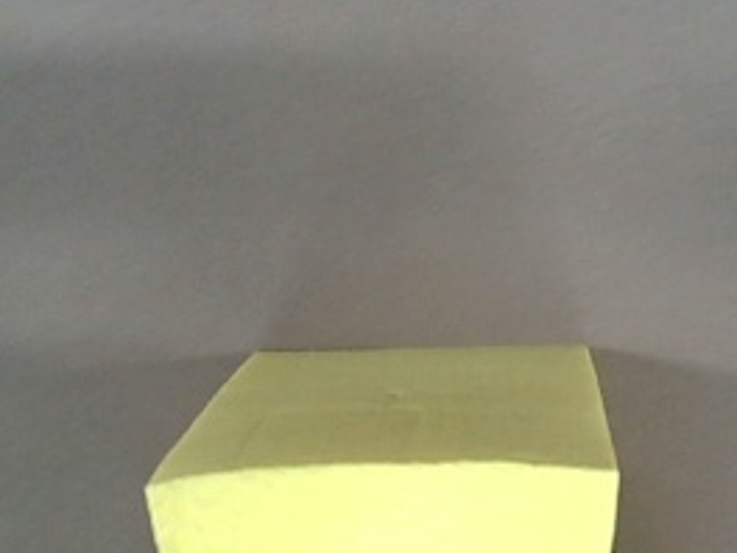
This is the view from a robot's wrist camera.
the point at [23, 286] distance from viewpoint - 20.3 cm
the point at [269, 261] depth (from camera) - 19.4 cm
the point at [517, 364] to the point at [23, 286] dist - 9.1 cm
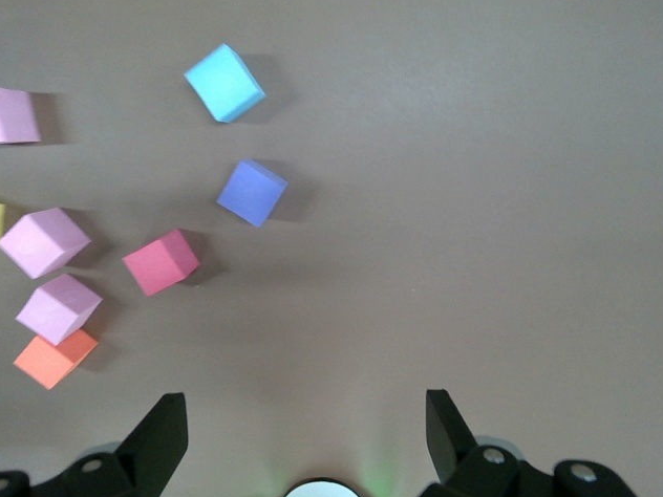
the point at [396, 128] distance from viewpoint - 52.4 cm
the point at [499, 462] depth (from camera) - 10.0 cm
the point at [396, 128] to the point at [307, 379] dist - 39.0 cm
